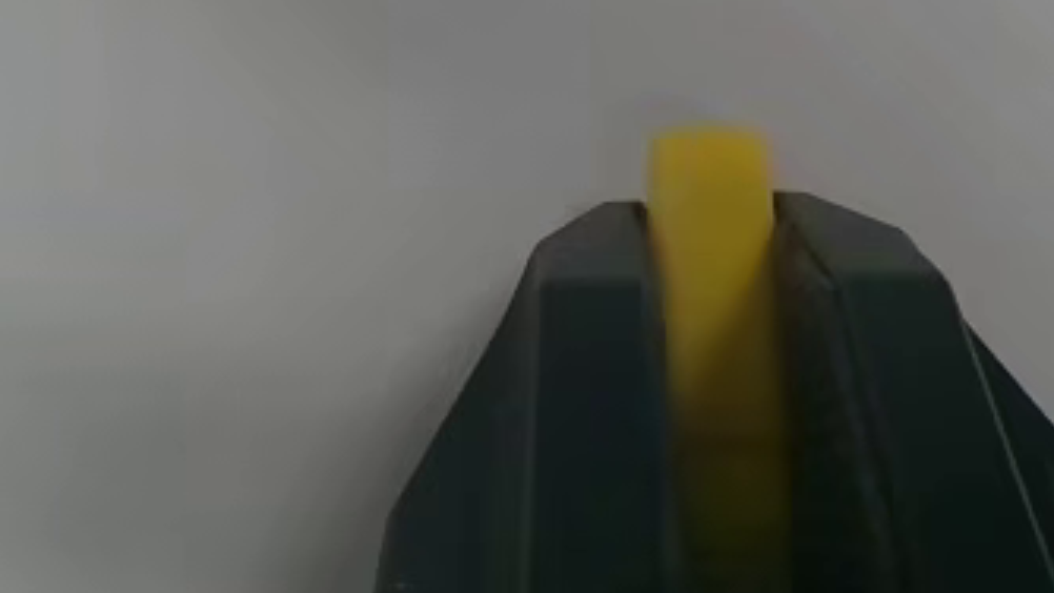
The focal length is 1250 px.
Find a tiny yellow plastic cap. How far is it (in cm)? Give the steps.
Location: (711, 209)
Edges: (706, 124), (732, 580)
Size in pixels = sqrt((732 - 706)^2 + (580 - 124)^2) = 457 px
Actual size ≈ 3.2 cm
Distance = focal length * actual size / size in pixels = 1250 * 3.2 / 457 = 8.8 cm
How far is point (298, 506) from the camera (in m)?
0.092
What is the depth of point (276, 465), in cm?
9.3
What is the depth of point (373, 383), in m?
0.097
